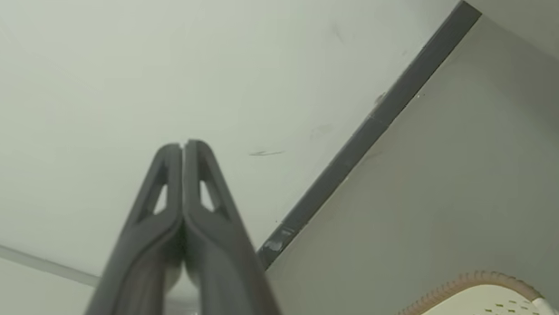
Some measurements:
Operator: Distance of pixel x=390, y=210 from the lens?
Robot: Somewhere near 33.3 inches.
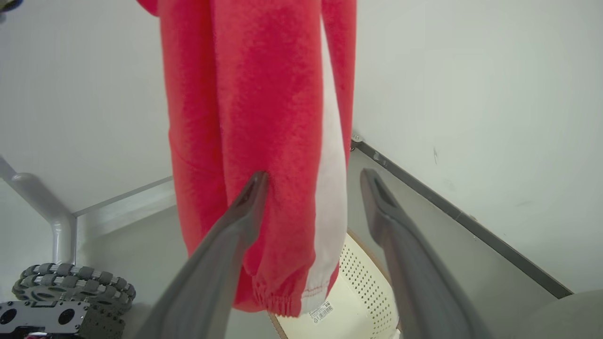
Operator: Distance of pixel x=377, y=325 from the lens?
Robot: Somewhere near 19.3 inches.
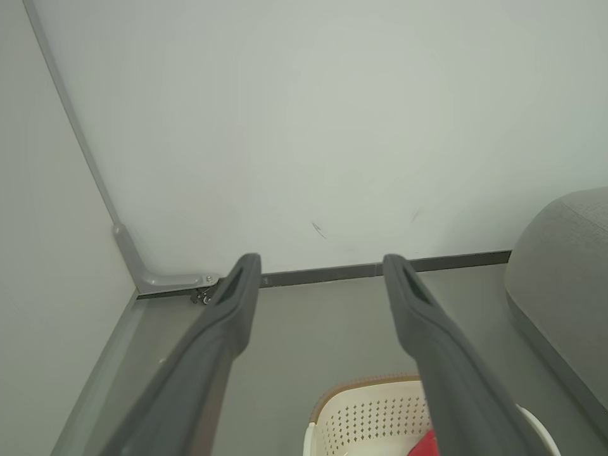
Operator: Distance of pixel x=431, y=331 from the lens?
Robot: Somewhere near 2.8 inches.
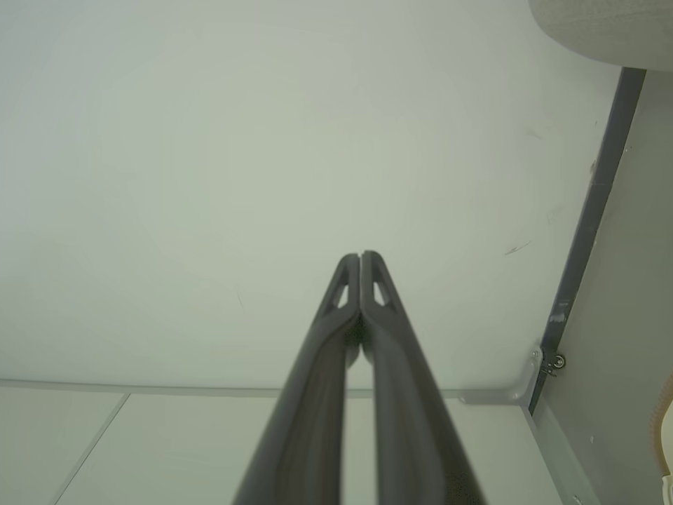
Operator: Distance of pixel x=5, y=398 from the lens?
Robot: Somewhere near 42.1 inches.
